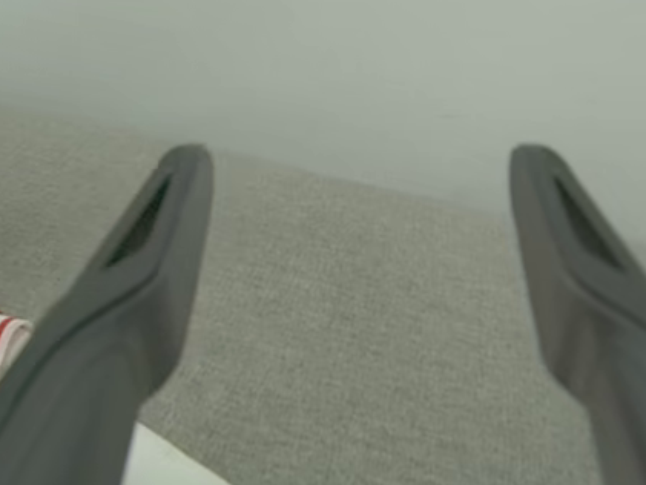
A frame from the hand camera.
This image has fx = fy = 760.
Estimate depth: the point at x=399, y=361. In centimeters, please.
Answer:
29.9cm.
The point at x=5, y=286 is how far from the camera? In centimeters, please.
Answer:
31.0cm.
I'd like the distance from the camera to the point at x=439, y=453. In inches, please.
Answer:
10.5in.
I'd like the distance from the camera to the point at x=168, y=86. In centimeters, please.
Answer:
62.1cm.
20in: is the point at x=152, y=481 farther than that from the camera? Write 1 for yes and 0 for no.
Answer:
0
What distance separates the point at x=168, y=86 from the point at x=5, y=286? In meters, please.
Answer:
0.344m.
